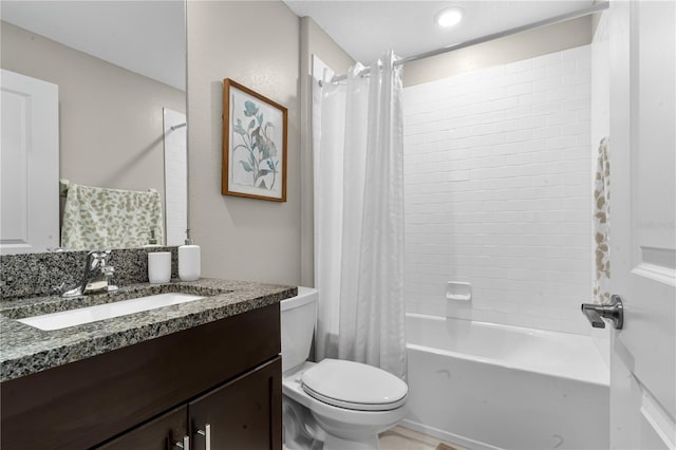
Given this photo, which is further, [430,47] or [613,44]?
[430,47]

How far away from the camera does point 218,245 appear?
1.65m

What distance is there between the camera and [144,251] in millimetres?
1296

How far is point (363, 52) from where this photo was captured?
2.66 metres

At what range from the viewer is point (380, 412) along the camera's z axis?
1361 millimetres

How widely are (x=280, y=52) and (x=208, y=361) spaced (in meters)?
1.81

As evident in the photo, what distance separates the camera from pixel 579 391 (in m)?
1.56

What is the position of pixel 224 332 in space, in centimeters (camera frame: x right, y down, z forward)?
(-29, 27, 90)

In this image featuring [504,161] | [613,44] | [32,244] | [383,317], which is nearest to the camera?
[613,44]

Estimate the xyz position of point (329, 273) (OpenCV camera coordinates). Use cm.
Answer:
(-5, 29, 215)

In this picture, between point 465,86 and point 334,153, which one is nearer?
point 334,153

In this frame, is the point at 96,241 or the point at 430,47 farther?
the point at 430,47

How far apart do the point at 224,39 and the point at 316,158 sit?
834 millimetres

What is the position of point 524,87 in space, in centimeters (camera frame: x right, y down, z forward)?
(126, -93, 238)

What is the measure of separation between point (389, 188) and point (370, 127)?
1.22 ft

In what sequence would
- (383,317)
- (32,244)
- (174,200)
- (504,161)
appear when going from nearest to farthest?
(32,244), (174,200), (383,317), (504,161)

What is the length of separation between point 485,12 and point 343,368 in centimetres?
221

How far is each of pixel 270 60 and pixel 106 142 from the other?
113 centimetres

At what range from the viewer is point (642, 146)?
59cm

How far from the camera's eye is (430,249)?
8.82 feet

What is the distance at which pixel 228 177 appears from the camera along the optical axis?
169 centimetres

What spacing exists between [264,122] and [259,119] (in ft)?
0.15

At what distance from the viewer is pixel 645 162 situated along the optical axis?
582mm
